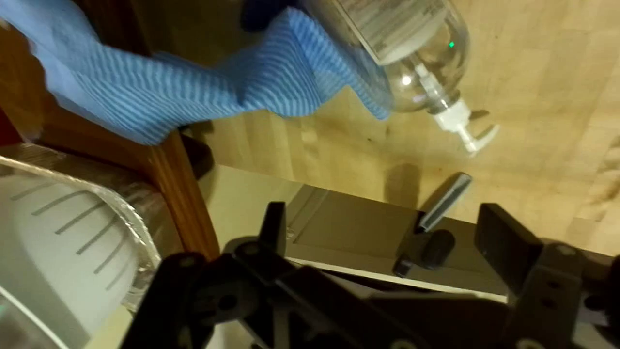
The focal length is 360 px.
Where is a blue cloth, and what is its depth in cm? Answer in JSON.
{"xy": [193, 92], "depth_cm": 27.5}
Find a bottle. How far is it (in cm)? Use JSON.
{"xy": [417, 49], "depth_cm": 28.4}
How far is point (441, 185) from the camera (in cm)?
43.4
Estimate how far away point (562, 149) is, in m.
0.347
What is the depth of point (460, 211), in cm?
44.3
